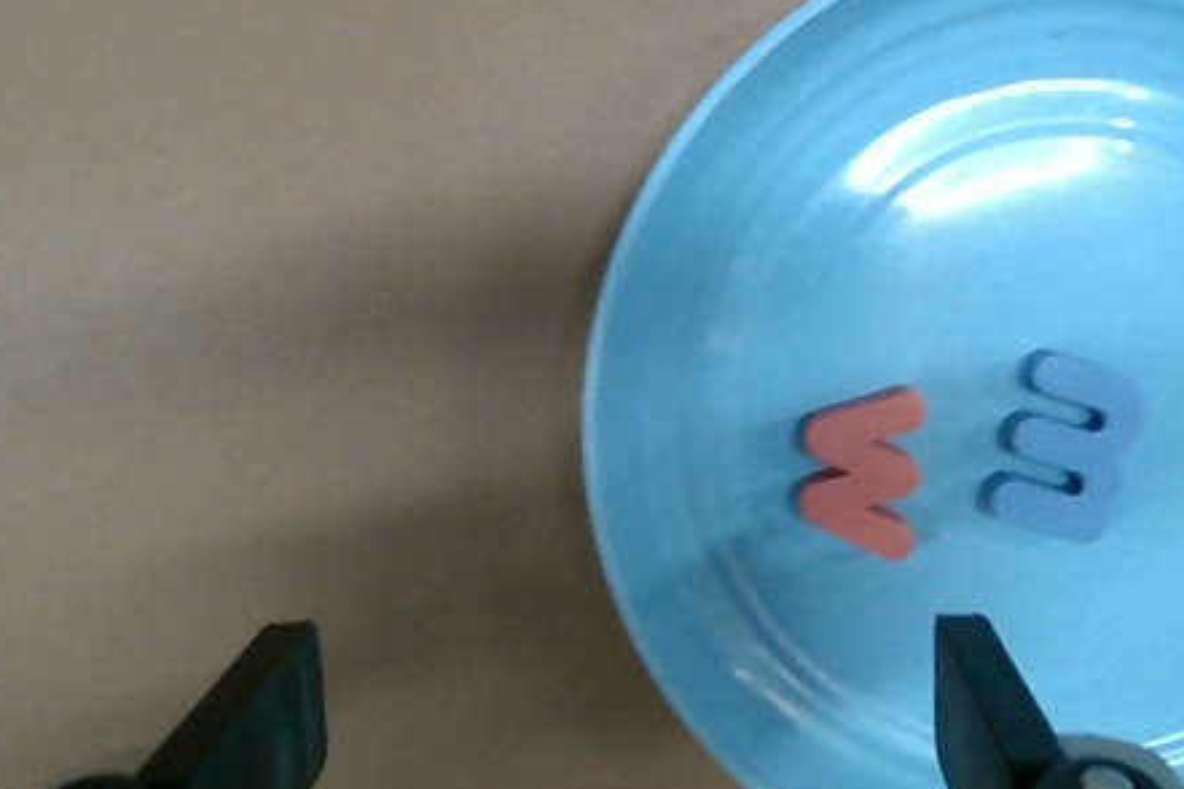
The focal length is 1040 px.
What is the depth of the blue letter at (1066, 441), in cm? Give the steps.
Real size ~ 3.6 cm
Opposite edges: (1035, 531), (1093, 363)
Apparent size = sqrt((1093 - 1035)**2 + (531 - 363)**2) = 178 px
Distance = focal length * real size / apparent size = 1040 * 3.6 / 178 = 21.0 cm
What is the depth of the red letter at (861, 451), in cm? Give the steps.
Real size ~ 3.1 cm
Opposite edges: (854, 546), (866, 399)
Apparent size = sqrt((866 - 854)**2 + (546 - 399)**2) = 147 px
Distance = focal length * real size / apparent size = 1040 * 3.1 / 147 = 21.9 cm
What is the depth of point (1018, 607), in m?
0.217
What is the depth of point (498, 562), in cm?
22.8
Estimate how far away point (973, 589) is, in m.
0.218
